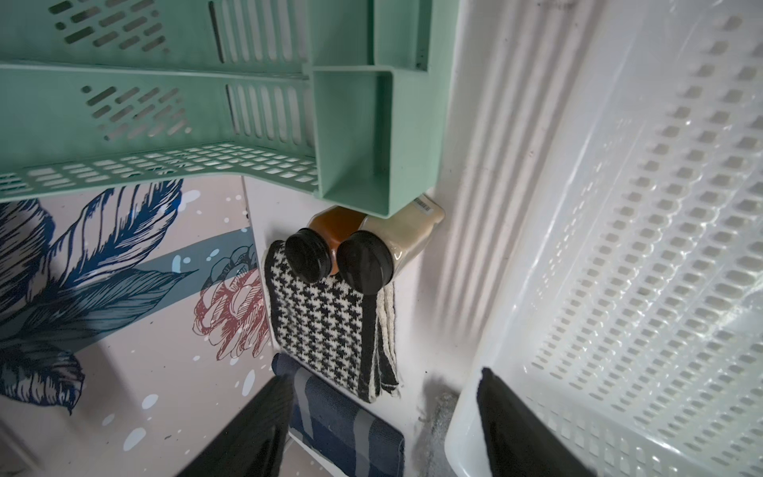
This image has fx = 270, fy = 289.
Compute the left/right, up/down and forward/back components of the move to the basket at [292, 95], in the hand frame. (in mm) Format: JSON Positive means right and down and forward. -> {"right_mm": -97, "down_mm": -86, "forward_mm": 251}
